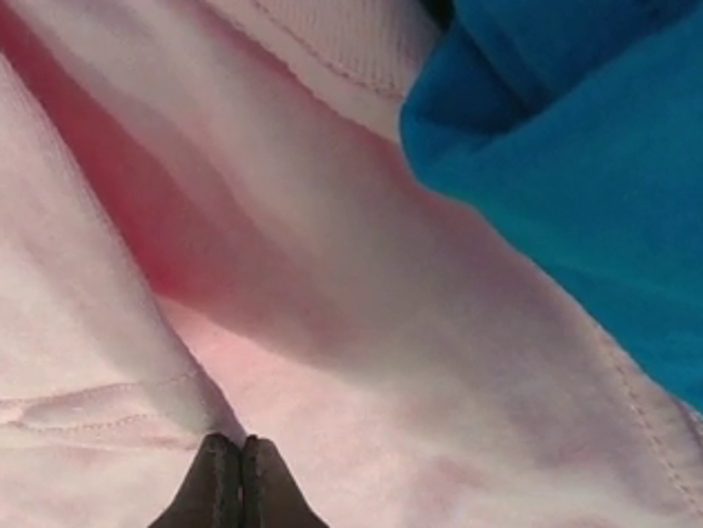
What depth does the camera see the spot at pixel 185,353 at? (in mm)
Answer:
165 millimetres
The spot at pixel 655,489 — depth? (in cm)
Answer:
15.0 centimetres
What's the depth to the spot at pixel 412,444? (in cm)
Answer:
16.9 centimetres
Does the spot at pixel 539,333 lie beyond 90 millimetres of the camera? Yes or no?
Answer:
Yes
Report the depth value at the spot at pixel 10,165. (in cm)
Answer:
14.7 centimetres
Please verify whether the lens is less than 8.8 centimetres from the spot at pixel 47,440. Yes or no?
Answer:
No
